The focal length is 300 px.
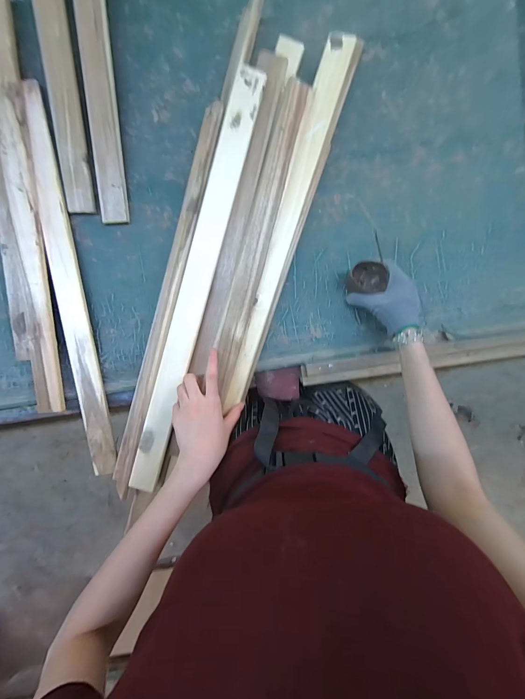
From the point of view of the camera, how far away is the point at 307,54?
45.3 centimetres

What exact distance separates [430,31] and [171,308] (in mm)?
575

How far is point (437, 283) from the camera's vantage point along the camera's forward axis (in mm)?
505

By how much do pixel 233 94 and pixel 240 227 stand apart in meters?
0.169

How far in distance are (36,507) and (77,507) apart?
0.172 metres

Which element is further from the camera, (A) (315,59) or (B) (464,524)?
(A) (315,59)

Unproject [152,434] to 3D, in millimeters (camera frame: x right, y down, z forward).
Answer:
(-163, 126, 454)

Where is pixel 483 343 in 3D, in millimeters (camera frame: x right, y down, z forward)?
(362, -10, 499)

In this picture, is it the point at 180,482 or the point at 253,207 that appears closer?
the point at 180,482

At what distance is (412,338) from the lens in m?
0.407

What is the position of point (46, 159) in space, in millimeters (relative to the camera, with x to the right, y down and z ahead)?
(-330, -289, 464)

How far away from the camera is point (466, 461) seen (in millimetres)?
335

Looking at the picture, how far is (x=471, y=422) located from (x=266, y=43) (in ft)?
4.787

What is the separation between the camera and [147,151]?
0.478m

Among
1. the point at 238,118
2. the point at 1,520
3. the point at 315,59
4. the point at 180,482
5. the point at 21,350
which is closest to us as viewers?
the point at 180,482

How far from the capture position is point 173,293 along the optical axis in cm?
44.5

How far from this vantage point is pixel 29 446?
1.358 metres

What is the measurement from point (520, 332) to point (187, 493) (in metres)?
0.556

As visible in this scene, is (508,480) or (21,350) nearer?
(21,350)

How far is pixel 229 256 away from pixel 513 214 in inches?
18.53

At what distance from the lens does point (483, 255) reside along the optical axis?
0.502 meters

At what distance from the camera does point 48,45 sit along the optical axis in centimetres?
43.4

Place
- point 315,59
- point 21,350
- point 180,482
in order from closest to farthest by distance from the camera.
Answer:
1. point 180,482
2. point 315,59
3. point 21,350
